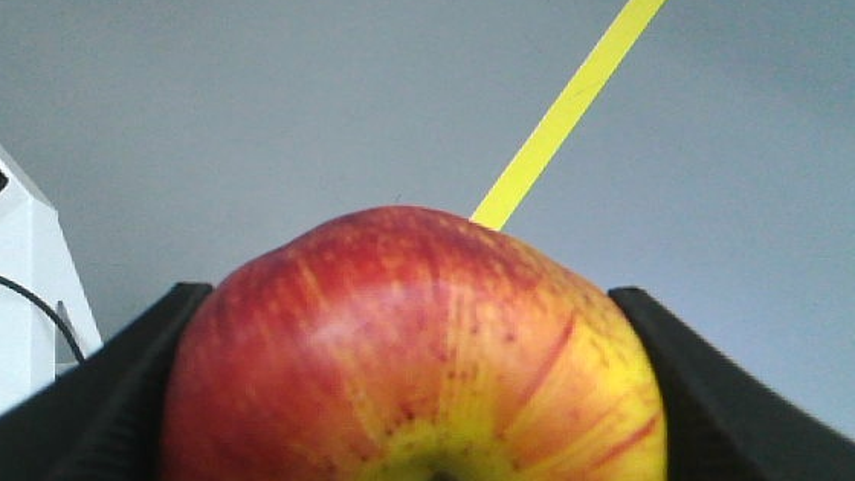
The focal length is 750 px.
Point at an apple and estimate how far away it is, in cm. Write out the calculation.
Location: (400, 377)
Opposite edges: (170, 374), (652, 374)
Span in the image = 652 - 170 = 482 px
Real span ≈ 6.2 cm
Distance = focal length · real span / span in the image = 750 · 6.2 / 482 = 9.6 cm
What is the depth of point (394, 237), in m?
0.10
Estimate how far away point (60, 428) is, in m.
0.08
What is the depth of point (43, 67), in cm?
184.6
